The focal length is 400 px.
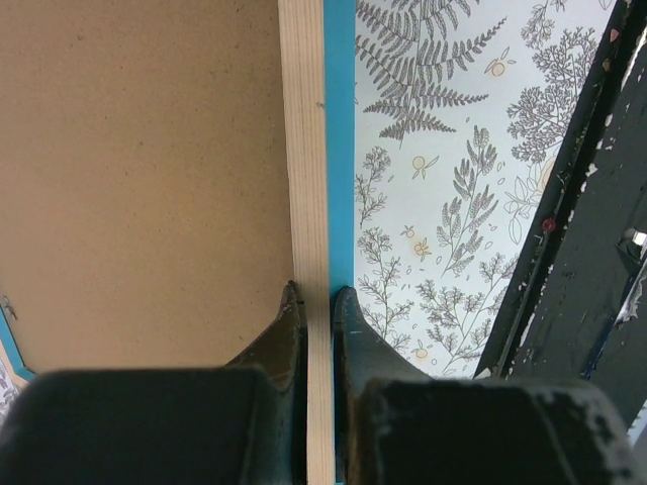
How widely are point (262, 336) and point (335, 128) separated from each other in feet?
0.207

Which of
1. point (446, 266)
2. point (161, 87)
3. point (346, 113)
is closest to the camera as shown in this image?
point (346, 113)

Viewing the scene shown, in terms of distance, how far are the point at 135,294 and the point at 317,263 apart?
4.72 inches

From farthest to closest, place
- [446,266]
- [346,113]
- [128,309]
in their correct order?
1. [446,266]
2. [128,309]
3. [346,113]

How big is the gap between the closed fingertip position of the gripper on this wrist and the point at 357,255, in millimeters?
153

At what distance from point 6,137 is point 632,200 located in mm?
375

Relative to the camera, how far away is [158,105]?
155 mm

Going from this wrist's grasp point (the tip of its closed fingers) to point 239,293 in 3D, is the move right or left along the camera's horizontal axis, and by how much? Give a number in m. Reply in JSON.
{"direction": "left", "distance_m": 0.037}

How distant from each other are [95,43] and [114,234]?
83 millimetres

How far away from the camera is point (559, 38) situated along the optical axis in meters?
0.234

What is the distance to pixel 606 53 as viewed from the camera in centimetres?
23.7

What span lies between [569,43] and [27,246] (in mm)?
338

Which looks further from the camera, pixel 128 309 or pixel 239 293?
pixel 128 309

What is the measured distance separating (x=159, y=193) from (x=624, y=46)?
10.79 inches

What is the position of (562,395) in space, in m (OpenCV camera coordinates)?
(0.019, 0.013, 0.032)

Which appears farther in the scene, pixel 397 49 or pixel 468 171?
pixel 468 171

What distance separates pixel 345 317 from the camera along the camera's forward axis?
0.353 feet

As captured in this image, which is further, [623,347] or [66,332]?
[623,347]

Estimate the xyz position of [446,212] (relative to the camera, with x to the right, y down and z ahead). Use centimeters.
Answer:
(8.3, -2.2, 28.1)

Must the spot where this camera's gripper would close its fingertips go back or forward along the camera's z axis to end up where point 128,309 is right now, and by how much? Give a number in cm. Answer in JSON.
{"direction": "forward", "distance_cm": 5.7}

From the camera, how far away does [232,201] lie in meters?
0.157

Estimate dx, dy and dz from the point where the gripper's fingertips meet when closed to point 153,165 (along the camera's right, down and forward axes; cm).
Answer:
(-7.2, -5.3, 1.7)

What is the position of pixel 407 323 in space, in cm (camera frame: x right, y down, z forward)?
(6.3, 6.5, 32.0)

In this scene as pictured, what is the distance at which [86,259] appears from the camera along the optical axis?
0.673 ft

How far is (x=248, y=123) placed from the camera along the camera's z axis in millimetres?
143

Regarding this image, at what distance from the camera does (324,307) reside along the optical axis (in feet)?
0.386

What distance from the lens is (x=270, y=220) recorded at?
15.4 centimetres
